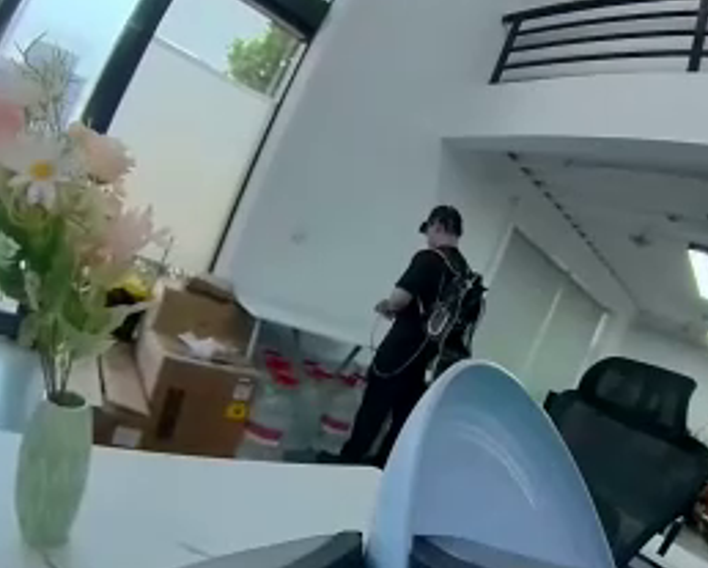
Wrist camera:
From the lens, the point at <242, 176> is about 2.67 m away.
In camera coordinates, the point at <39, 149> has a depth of 0.17 m.
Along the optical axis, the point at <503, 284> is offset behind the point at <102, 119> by 1.94 m.
